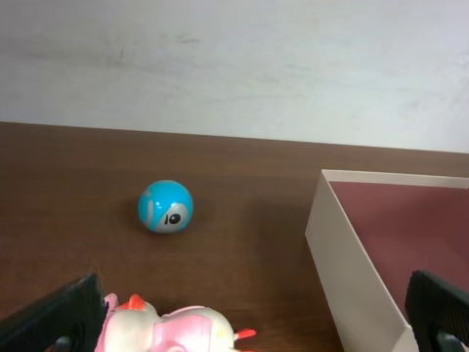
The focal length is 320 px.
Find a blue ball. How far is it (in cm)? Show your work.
Pixel: (165, 201)
Edges: (139, 206), (192, 206)
Size in pixels = 192 - 139 = 53 px
Physical size: about 5.6 cm
Depth = focal length * physical size / size in pixels = 320 * 5.6 / 53 = 33.8 cm
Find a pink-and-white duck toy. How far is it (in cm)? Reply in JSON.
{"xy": [191, 330], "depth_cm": 21.0}
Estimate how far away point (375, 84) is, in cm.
60.6
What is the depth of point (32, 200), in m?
0.382
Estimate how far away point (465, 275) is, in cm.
36.2
